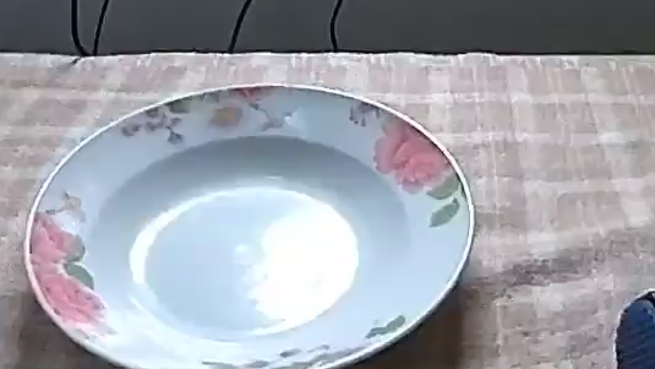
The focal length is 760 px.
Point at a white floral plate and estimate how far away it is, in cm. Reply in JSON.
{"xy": [230, 234], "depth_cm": 32.5}
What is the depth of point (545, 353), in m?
0.261
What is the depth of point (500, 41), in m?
0.601
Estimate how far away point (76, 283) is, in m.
0.275
